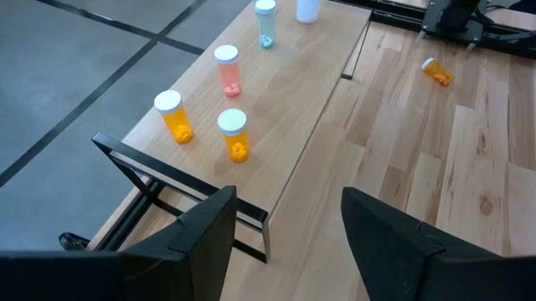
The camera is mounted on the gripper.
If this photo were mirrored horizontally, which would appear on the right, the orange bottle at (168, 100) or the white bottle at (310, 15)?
The orange bottle.
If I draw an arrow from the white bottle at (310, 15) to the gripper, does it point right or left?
Left.
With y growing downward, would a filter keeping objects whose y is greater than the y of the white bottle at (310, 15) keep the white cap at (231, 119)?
Yes.
